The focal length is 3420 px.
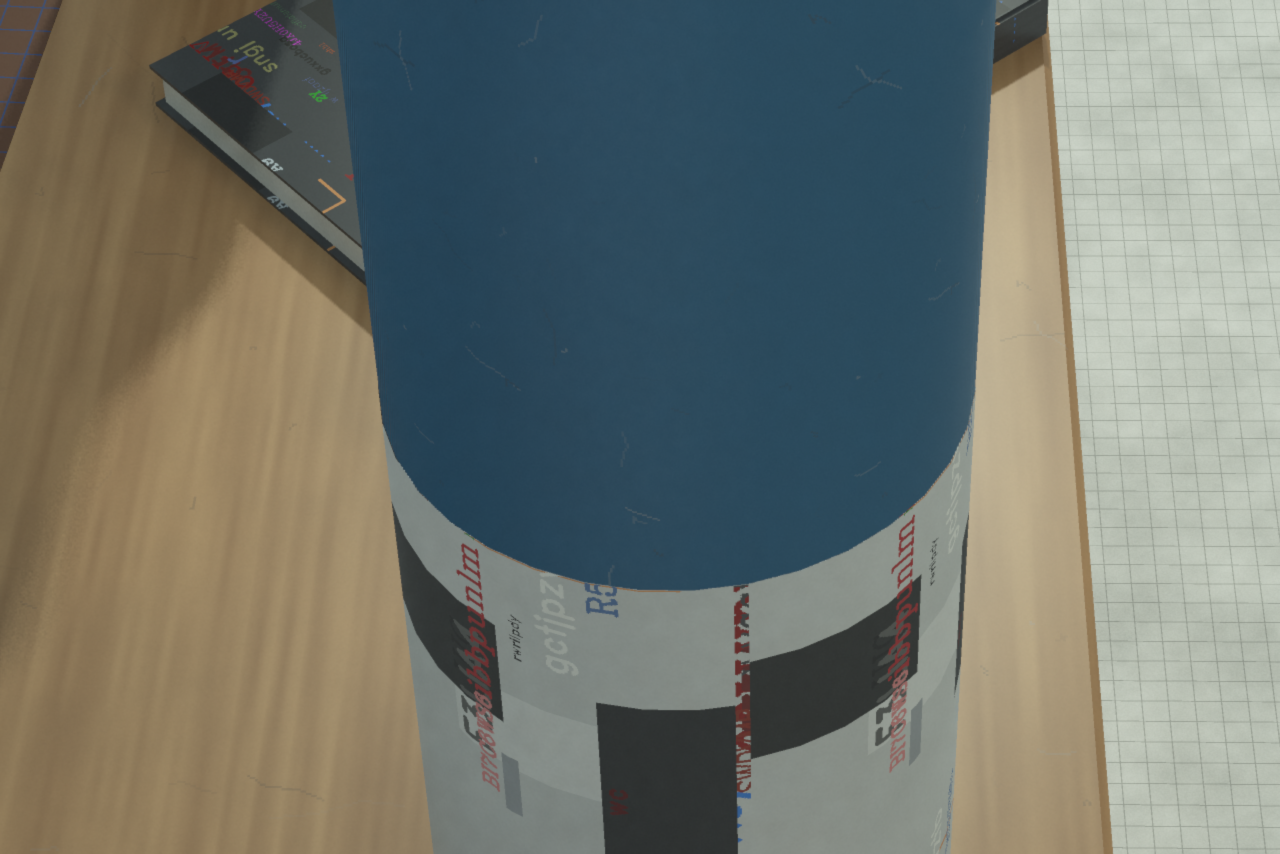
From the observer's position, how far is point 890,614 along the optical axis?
19.48 inches

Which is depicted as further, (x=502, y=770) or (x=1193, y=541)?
(x=1193, y=541)

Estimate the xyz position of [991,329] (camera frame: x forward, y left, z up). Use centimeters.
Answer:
(73.2, -7.5, 2.1)

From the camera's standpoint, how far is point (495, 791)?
522 mm

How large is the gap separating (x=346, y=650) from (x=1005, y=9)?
232 mm

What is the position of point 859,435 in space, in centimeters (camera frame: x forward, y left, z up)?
(46.3, -3.0, -0.1)

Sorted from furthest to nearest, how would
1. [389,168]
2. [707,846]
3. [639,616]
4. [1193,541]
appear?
[1193,541]
[707,846]
[639,616]
[389,168]

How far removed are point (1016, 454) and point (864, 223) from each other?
0.28 m

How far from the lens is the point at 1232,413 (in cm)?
193.1

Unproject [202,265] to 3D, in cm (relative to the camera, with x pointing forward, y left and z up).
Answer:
(75.5, 9.7, 3.6)

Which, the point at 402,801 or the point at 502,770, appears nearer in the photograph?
the point at 502,770

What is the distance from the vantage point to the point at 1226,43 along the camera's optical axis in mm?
2163

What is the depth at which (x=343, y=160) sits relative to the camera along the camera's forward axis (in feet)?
2.49

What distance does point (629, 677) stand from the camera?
487 millimetres

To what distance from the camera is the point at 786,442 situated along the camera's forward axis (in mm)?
456

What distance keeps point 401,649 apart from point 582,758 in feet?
0.57

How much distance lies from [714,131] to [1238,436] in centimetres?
153.6

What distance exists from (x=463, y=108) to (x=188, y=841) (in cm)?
25.5

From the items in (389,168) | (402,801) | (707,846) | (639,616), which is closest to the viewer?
(389,168)

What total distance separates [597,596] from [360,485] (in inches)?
9.26

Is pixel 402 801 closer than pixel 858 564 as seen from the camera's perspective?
No

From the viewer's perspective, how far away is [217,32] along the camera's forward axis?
79.3cm

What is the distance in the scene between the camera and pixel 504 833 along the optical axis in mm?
528
